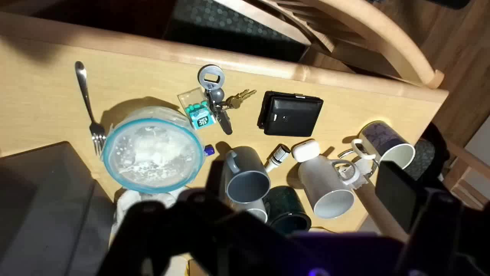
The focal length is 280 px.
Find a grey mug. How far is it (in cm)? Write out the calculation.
Position in the image: (247, 181)
Edge pixels: (235, 148), (252, 201)
Size in the image = sqrt((252 - 235)^2 + (201 - 148)^2) = 56 px
Real size: about 11.6 cm
Distance from the camera = focal length * real size / size in the image = 280 * 11.6 / 56 = 58.0 cm
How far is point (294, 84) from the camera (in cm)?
53.7
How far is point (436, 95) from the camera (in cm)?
62.0
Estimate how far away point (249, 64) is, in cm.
49.7
